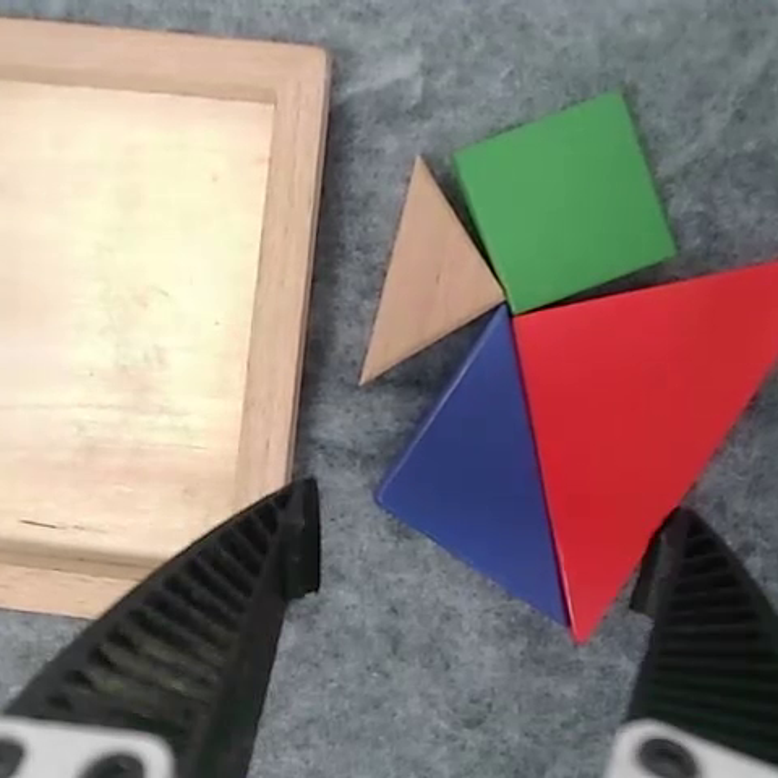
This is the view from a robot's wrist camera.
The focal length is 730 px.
Prompt: how wide is the green square, more than 25 mm? Yes or no?
Response: Yes

Prompt: What's the depth to the red triangle at (650, 406)? In mm, please.
Response: 148 mm

Prompt: Camera distance of the dark blue triangle at (487, 470)? In mm, please.
Response: 149 mm

